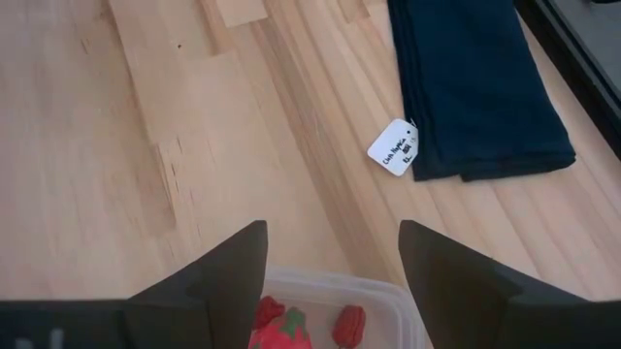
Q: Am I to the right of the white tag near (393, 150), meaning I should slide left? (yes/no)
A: No
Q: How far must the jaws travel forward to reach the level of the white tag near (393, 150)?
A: 0.16 metres
